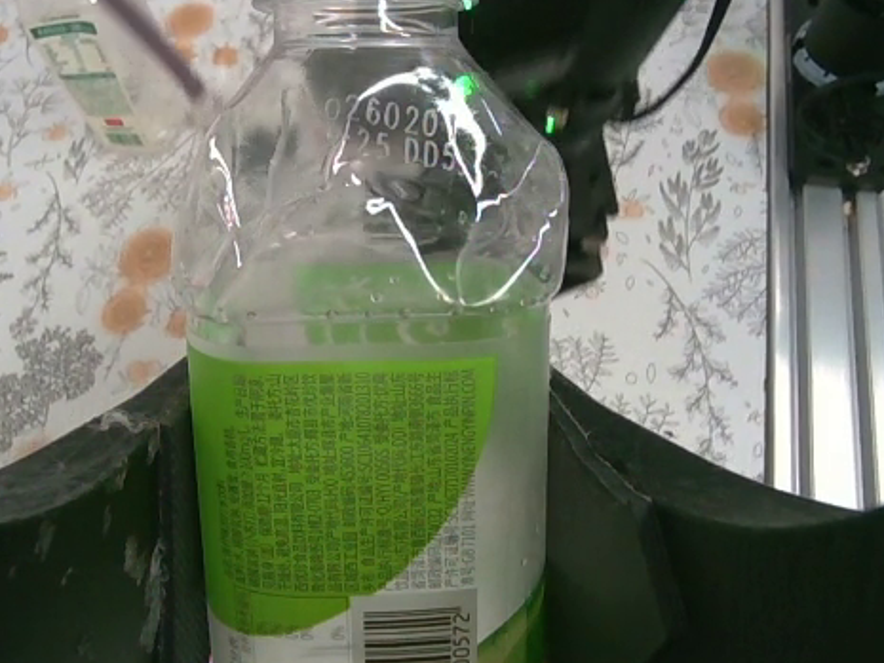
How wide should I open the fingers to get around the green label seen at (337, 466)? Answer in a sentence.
That'd be about 1.4 inches.
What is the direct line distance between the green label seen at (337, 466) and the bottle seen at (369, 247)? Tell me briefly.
Around 1.1 inches.
